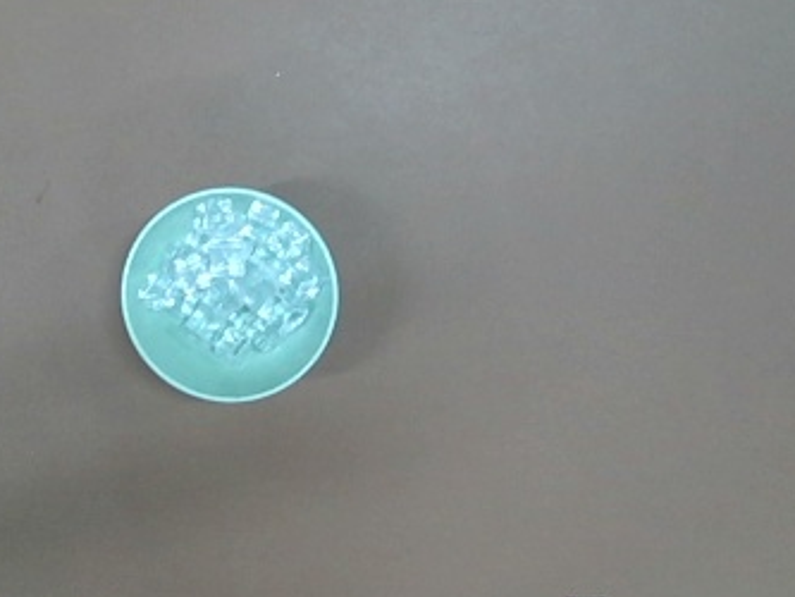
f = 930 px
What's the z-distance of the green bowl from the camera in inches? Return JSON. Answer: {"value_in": 23.4}
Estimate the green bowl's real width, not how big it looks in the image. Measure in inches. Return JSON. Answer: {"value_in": 5.3}
